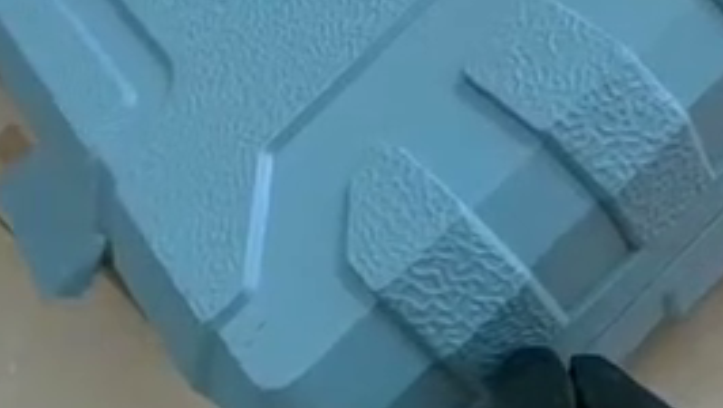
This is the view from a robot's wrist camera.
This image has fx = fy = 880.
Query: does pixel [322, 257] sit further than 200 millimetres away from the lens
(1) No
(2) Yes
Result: (1) No
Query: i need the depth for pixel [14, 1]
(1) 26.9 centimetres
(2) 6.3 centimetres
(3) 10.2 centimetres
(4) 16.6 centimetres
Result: (4) 16.6 centimetres
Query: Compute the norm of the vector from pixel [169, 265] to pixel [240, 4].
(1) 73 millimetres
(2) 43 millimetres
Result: (2) 43 millimetres
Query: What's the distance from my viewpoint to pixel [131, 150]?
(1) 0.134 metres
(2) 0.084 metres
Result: (1) 0.134 metres
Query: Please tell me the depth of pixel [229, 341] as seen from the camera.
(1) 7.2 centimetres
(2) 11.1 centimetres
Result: (2) 11.1 centimetres
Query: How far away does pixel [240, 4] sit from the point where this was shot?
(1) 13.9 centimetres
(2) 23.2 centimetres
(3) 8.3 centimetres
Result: (1) 13.9 centimetres
